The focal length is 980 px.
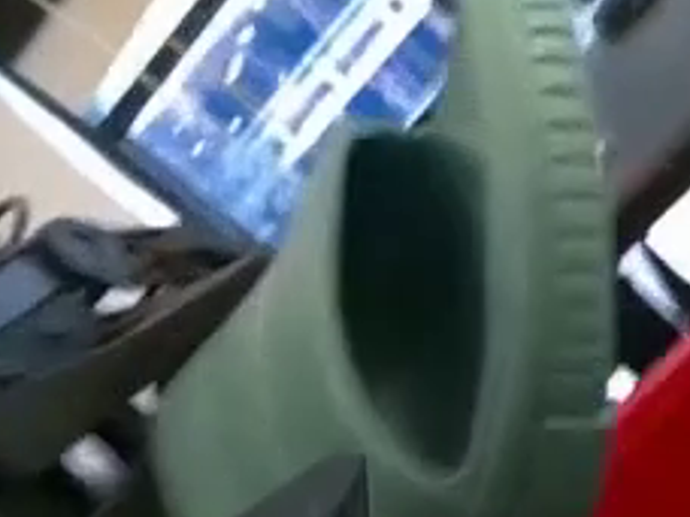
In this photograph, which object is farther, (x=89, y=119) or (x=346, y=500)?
(x=89, y=119)

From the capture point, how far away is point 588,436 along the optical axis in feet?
0.441

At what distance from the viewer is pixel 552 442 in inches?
5.29

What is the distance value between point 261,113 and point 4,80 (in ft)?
2.999

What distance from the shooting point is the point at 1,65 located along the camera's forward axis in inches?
147.85

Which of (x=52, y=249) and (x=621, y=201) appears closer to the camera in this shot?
(x=52, y=249)

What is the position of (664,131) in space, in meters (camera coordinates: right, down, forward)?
(0.305, -0.122, 0.914)

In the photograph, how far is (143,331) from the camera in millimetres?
240

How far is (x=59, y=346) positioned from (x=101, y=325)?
11mm

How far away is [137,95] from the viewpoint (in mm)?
3740

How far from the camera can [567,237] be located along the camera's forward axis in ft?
0.447

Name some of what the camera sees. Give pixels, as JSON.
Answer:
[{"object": "held slide", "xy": [473, 291]}]

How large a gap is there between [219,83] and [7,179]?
2.857ft

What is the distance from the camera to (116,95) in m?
3.734

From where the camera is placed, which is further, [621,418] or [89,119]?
[89,119]

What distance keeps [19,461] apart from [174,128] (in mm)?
3630

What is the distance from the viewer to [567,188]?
13.9 cm

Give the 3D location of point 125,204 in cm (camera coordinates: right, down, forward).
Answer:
(-80.0, -19.7, 384.0)
